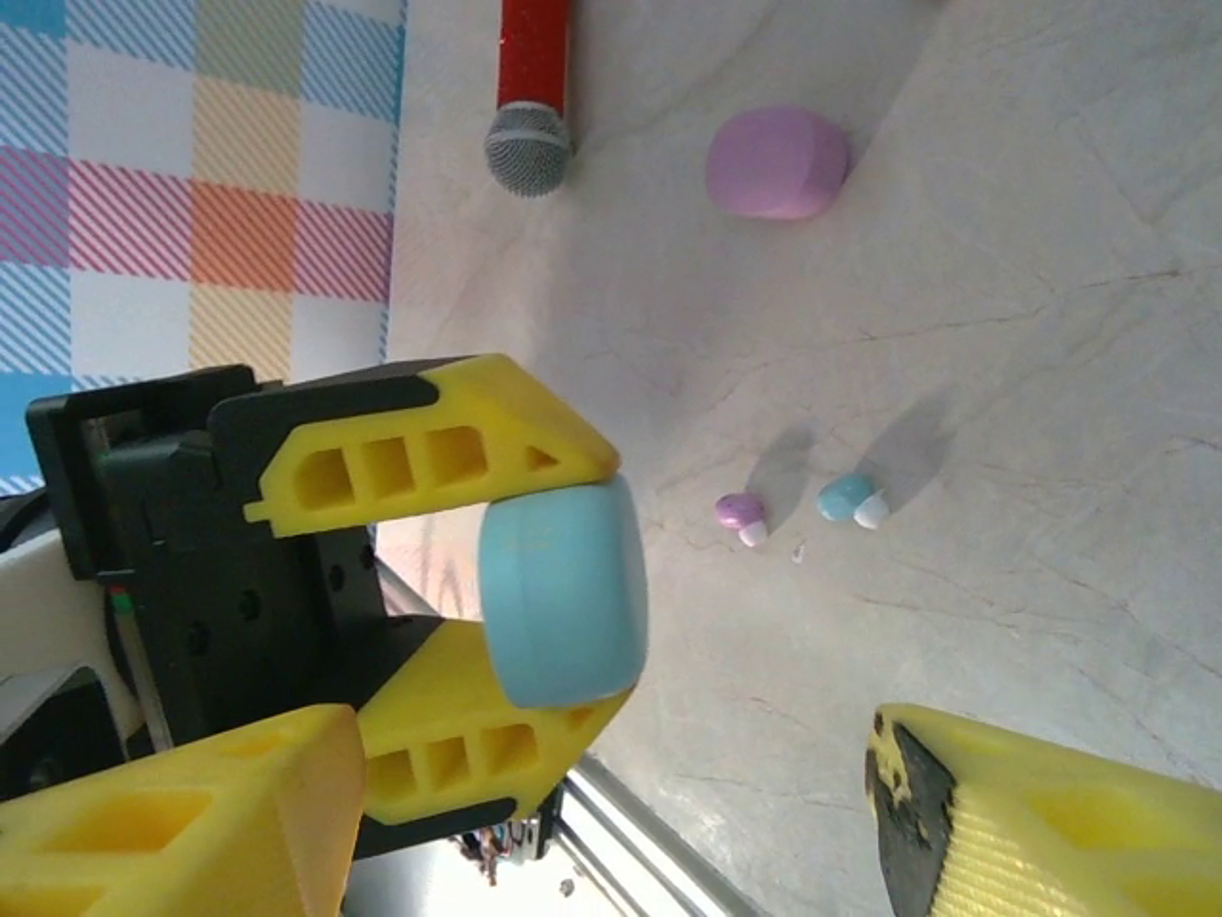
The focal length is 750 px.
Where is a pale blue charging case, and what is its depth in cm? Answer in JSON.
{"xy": [560, 593], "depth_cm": 13.0}
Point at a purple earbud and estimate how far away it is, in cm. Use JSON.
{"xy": [737, 514], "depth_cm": 32.4}
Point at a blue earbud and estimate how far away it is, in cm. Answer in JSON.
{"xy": [848, 501], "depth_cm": 27.8}
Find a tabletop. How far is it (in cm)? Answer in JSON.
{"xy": [1032, 287], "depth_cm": 23.5}
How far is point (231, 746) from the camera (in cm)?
7.8
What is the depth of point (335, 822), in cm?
8.5
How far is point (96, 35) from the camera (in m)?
0.591
